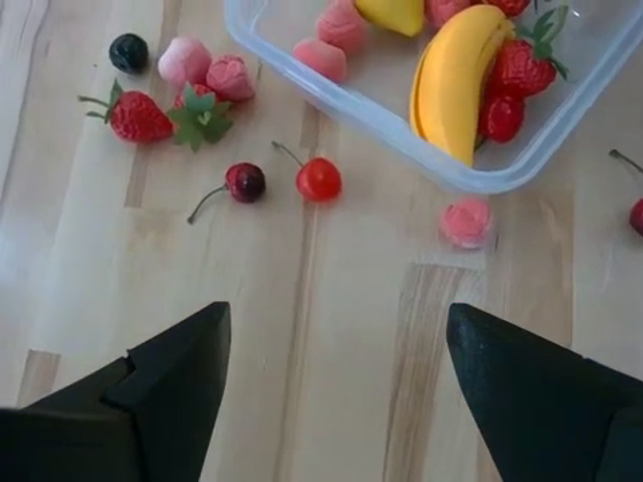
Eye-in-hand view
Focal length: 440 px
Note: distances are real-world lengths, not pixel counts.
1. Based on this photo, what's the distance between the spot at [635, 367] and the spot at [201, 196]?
25 cm.
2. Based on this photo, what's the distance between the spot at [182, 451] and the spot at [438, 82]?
21 cm.
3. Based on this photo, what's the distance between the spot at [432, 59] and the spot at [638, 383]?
20 cm.
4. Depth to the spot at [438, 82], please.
23 cm.
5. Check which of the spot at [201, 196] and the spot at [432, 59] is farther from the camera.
The spot at [201, 196].
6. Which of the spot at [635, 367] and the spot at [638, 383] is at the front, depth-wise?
The spot at [638, 383].
